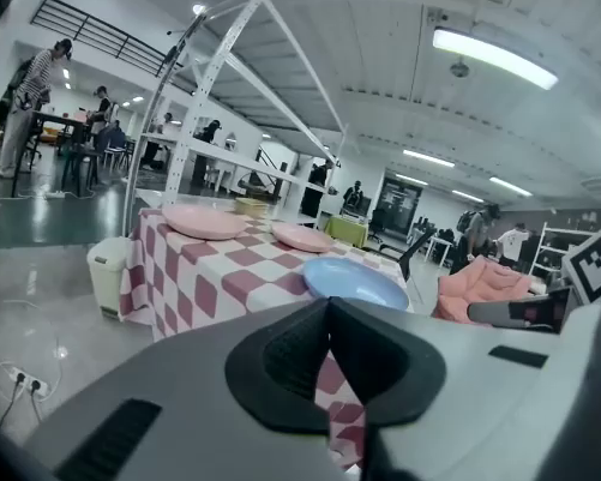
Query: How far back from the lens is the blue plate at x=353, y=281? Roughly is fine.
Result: 0.5 m
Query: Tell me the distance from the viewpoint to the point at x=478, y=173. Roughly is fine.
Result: 3.1 m
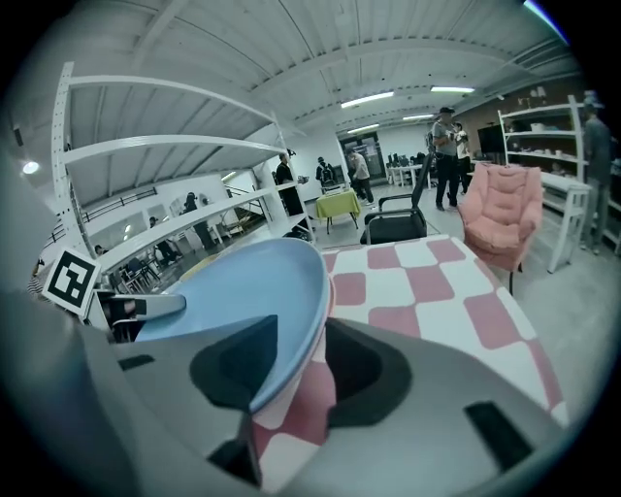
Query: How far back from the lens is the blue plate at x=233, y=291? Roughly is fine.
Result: 0.2 m
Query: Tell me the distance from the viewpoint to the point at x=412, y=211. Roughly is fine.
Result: 0.8 m
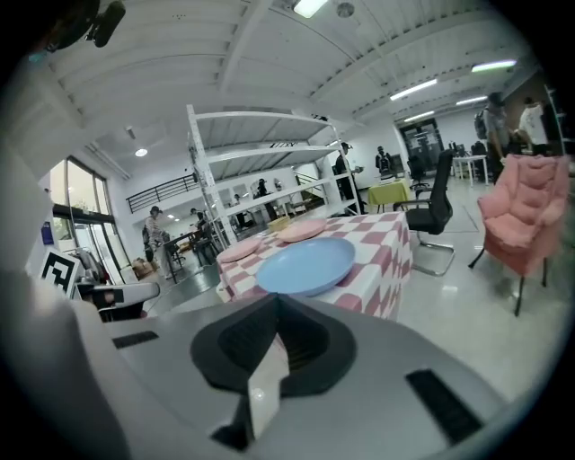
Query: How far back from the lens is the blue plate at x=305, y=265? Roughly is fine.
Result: 0.3 m
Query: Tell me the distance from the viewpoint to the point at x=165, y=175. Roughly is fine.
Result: 4.3 m
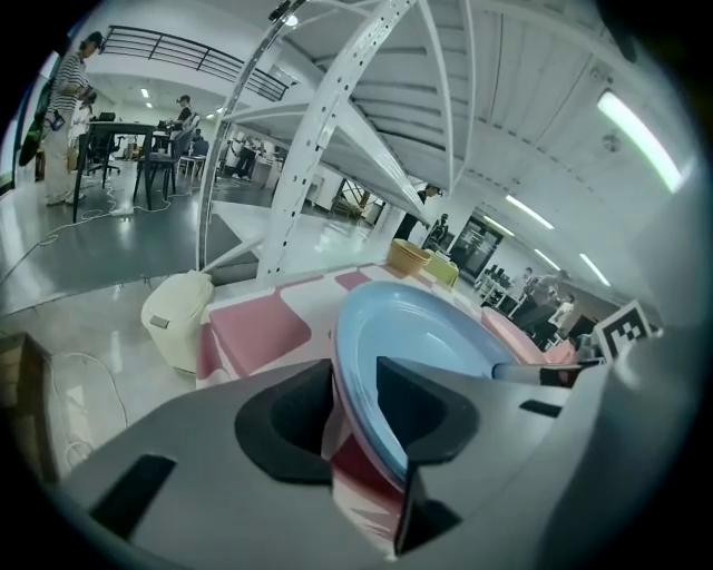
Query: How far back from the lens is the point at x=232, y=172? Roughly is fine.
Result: 3.3 m
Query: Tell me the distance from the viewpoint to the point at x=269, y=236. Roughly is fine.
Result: 0.3 m
